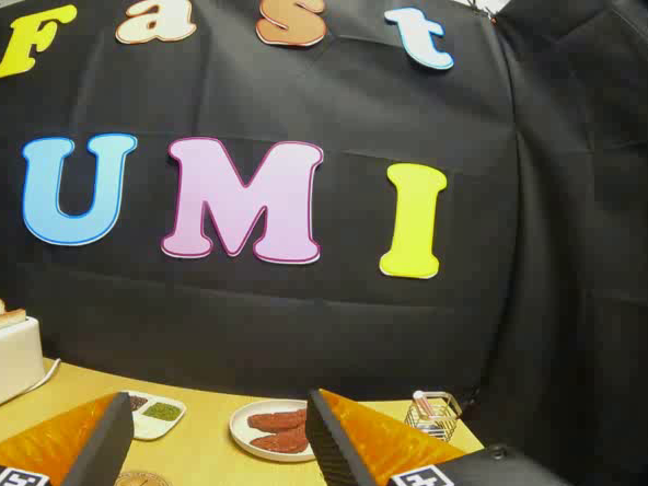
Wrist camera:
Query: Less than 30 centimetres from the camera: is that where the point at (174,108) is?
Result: No
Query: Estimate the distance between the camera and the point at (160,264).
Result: Somewhere near 72.2 centimetres.
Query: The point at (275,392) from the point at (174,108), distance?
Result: Looks like 80.4 centimetres.
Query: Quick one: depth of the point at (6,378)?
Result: 39.8 centimetres.
